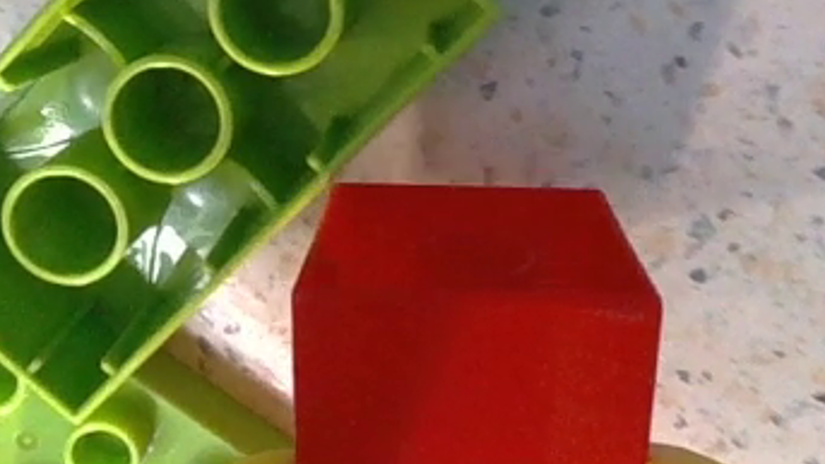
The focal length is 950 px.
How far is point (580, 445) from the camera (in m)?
0.08
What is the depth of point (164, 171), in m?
0.10
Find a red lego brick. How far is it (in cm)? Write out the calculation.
Pixel: (472, 323)
Edge pixels: (298, 420), (649, 430)
Apparent size = sqrt((649 - 298)^2 + (430 - 420)^2) = 351 px
Physical size: about 3.1 cm
Distance = focal length * physical size / apparent size = 950 * 3.1 / 351 = 8.4 cm
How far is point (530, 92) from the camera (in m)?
0.12
